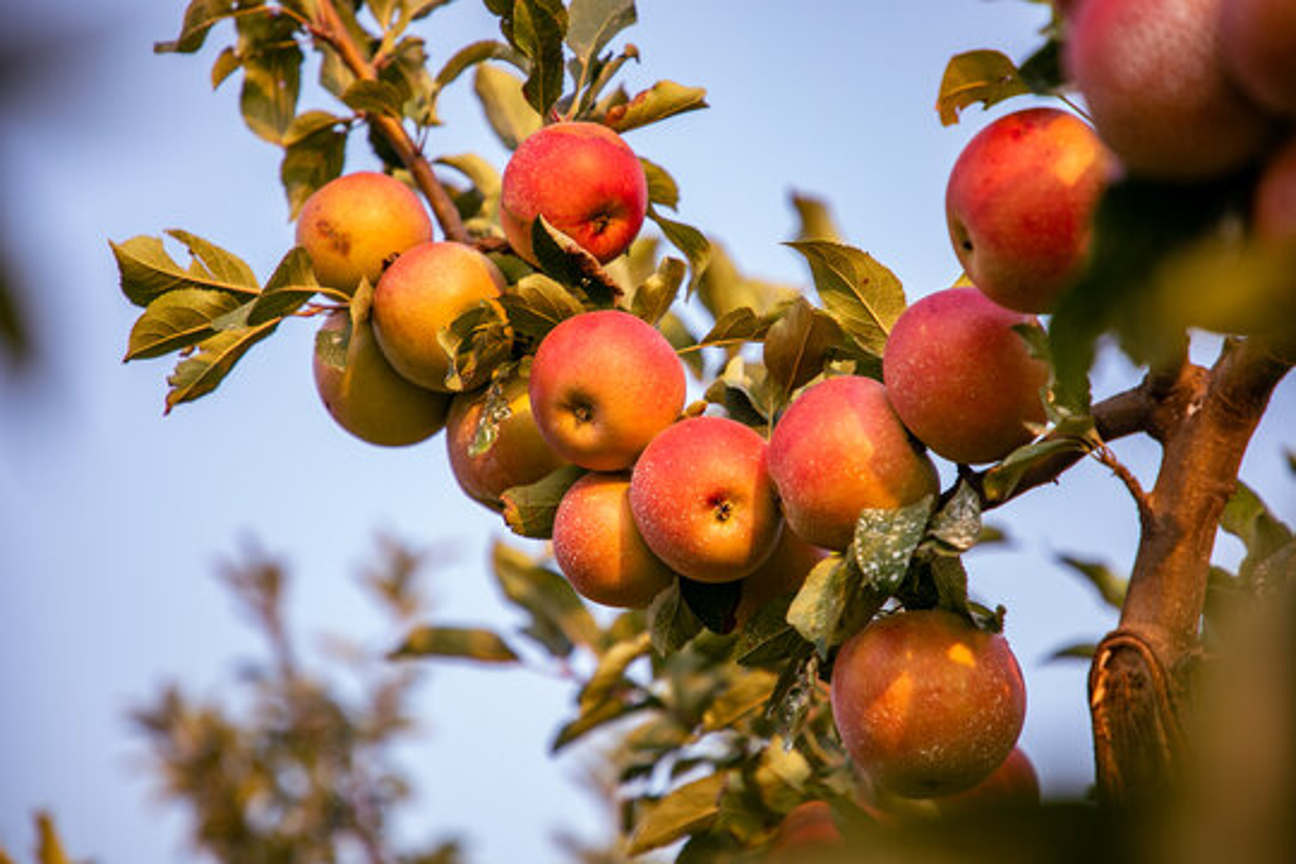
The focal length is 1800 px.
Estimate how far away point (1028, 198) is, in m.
0.607
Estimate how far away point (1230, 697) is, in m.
0.414
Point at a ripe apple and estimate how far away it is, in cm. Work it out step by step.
Location: (1026, 205)
Edge pixels: (1004, 306), (1050, 109)
Apparent size = √((1050 - 1004)² + (306 - 109)²) = 202 px
Physical size ≈ 6.9 cm
Distance from the camera = focal length · physical size / apparent size = 1800 · 6.9 / 202 = 61.5 cm
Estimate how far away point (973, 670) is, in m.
0.680
